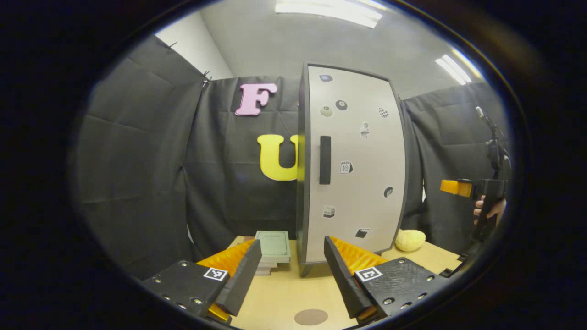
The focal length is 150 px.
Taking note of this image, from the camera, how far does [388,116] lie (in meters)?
0.440

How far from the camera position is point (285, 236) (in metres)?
0.698

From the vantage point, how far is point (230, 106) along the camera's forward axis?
928 mm

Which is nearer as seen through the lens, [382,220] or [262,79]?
[382,220]

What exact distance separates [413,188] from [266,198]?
1.089m

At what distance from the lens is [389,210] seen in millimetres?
432

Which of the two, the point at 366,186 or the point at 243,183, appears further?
the point at 243,183

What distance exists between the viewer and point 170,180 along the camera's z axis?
64.4 cm

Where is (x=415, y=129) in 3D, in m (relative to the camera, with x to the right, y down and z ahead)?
(1.049, -0.359, 0.896)

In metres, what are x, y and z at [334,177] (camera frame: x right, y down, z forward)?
(0.124, 0.036, 0.430)

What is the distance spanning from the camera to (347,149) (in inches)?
17.06

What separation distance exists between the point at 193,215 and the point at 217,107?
2.901 feet

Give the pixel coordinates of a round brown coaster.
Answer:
(311, 316)

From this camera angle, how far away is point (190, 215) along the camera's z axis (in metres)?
0.755

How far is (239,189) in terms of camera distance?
86.5 cm

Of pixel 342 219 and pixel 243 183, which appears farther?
pixel 243 183

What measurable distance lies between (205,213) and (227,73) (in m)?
2.317

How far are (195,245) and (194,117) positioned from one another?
107.1 centimetres

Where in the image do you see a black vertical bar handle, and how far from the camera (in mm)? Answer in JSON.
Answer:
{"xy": [324, 160], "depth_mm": 405}

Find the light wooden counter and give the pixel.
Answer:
(280,298)
